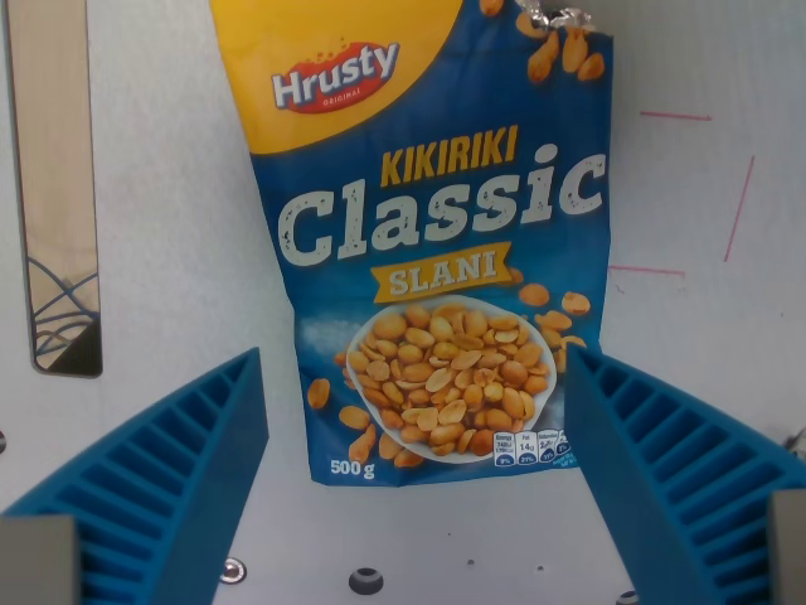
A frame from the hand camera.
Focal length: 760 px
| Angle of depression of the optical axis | 68° |
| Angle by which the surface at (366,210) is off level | 10° |
